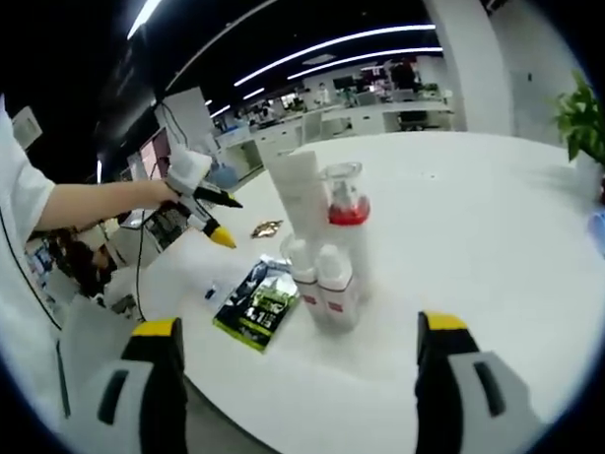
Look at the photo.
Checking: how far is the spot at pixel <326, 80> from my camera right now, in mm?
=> 4214 millimeters
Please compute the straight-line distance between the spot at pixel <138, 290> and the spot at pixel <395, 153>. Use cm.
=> 92.6 centimeters
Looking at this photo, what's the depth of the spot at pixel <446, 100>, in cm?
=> 279.3 centimeters
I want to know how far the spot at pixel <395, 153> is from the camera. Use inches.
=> 25.7 inches
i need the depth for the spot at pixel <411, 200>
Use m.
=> 0.393 meters
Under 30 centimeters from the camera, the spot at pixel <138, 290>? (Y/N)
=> N
